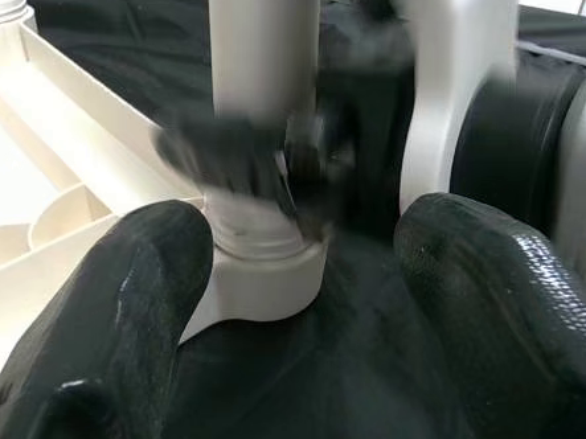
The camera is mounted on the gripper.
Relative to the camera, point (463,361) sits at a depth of 7.9 cm.
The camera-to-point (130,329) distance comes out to 6.0 cm.
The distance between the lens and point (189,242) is 8.8 cm.
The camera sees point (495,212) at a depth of 9.4 cm.
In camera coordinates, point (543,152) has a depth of 9.7 cm.
